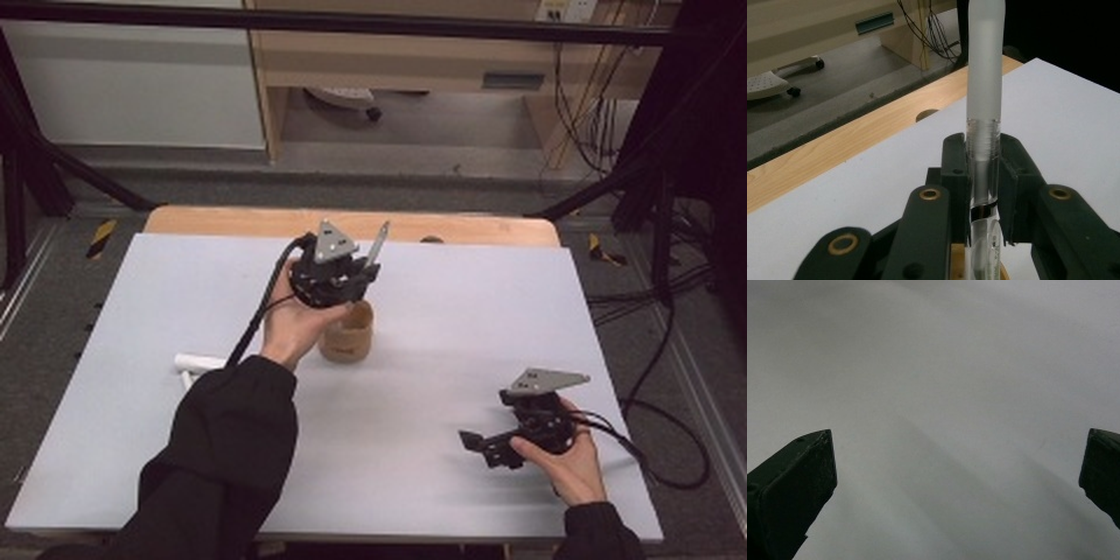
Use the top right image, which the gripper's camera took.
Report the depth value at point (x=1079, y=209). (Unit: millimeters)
about 62mm
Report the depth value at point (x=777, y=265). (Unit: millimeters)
about 252mm
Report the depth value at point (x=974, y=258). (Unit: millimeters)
about 87mm
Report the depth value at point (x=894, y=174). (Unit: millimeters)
about 316mm
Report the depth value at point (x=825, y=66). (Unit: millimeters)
about 1853mm
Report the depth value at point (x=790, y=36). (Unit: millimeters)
about 1166mm
